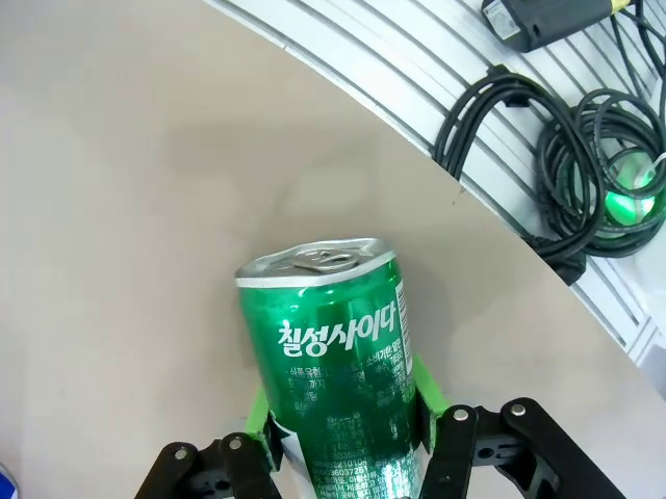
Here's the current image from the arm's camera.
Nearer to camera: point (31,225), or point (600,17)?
point (31,225)
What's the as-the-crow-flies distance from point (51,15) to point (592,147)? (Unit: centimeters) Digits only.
35.3
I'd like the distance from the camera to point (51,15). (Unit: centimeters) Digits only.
9.4
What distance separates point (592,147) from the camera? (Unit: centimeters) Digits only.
24.2
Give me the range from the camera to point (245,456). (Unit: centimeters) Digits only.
8.7
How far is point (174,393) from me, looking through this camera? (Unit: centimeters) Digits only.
13.1
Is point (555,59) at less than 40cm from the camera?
yes
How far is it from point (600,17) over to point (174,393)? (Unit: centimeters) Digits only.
40.2
